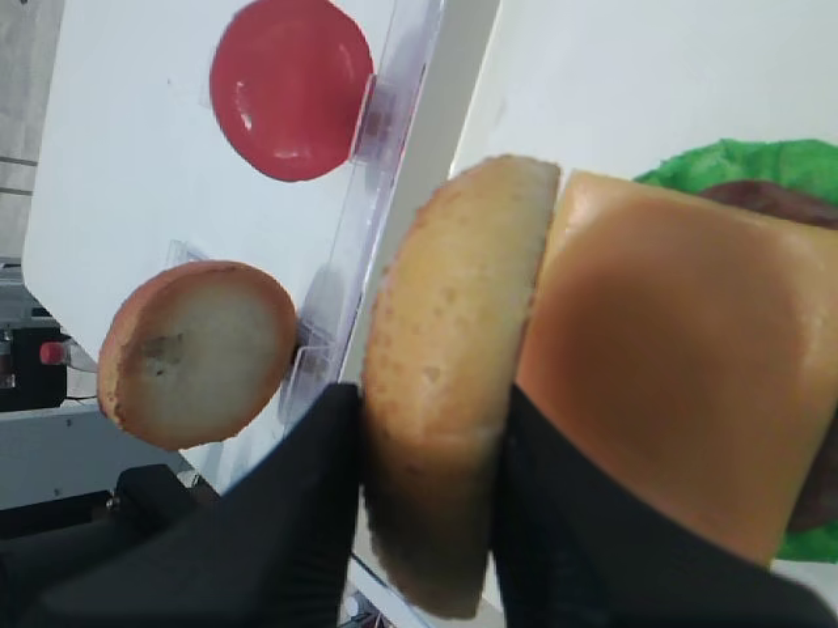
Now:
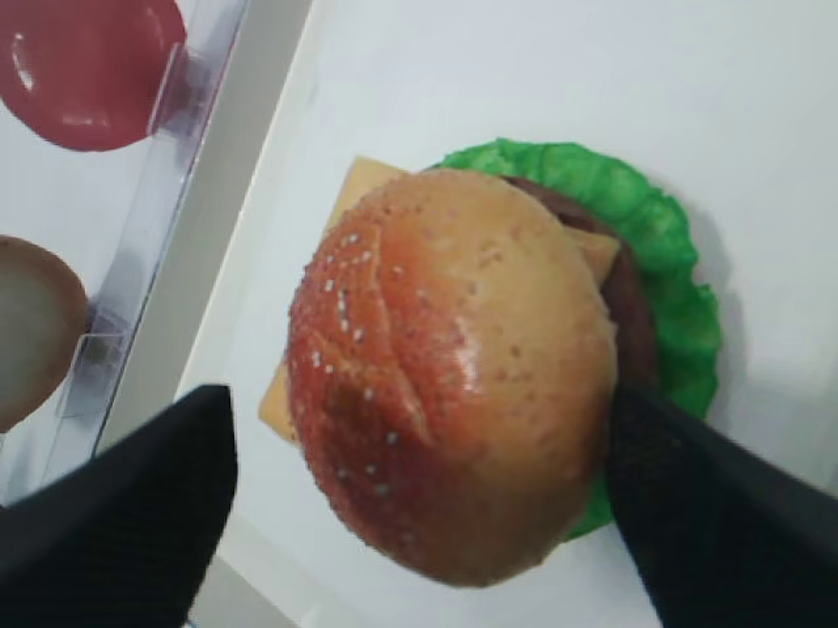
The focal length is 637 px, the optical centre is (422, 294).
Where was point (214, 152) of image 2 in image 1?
[409, 173]
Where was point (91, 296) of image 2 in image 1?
[297, 311]
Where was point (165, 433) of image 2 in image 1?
on the gripper
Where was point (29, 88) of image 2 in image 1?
[249, 128]
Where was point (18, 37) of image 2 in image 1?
[240, 84]
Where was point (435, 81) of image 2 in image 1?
[634, 83]
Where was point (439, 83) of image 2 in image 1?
[639, 83]
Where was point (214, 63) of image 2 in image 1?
[400, 88]
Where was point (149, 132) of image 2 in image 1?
[348, 159]
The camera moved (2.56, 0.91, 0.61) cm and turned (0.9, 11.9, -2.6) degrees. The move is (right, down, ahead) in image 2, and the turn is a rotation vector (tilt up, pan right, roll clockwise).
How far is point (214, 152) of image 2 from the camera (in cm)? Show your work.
Same point in image 1: (409, 173)
Lens distortion: small
Without the rotation = (409, 173) rotated by (-0.9, -11.9, 2.6) degrees = (280, 177)
Parallax in x = 280 - 214 = 66 px
Pixels from centre = 280 - 422 = -142 px
Depth = (focal length · move right - pixels from centre · move ahead) / parallax = (637 · 2.56 - (-142) · 0.61) / 66 = (1630.72 - (-86.62)) / 66 = 1717.34 / 66 = 26.0 cm
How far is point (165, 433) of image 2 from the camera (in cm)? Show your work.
Same point in image 1: it moves with the camera, so can't triangulate
Depth by eye ≈ 9.6 cm
